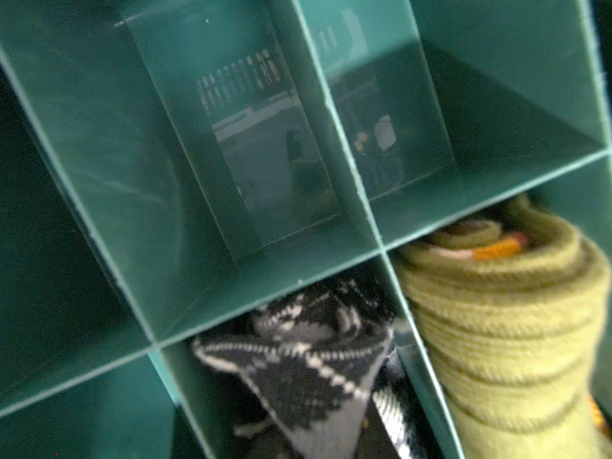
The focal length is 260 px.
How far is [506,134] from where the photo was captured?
8.3cm

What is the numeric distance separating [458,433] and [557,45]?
96 millimetres

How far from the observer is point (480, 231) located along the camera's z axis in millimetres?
61

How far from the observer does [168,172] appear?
0.338ft

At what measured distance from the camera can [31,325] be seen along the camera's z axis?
0.323 ft

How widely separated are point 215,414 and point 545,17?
132 millimetres

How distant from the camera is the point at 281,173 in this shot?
12.2cm

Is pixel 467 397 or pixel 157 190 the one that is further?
pixel 157 190

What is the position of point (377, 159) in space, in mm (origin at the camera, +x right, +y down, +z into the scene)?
(34, -31, 120)

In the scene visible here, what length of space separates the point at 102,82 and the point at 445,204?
0.111m

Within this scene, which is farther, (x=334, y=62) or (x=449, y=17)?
(x=334, y=62)

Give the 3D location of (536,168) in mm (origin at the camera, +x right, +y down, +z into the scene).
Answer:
(61, -15, 64)

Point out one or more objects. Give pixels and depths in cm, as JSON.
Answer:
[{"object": "argyle sock", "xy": [304, 358], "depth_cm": 6.0}]

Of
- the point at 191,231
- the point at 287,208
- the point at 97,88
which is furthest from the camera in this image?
the point at 287,208

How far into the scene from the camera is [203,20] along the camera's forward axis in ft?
0.369

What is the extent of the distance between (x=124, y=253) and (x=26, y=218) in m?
0.079

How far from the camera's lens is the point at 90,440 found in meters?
0.101

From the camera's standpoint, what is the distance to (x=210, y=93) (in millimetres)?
117
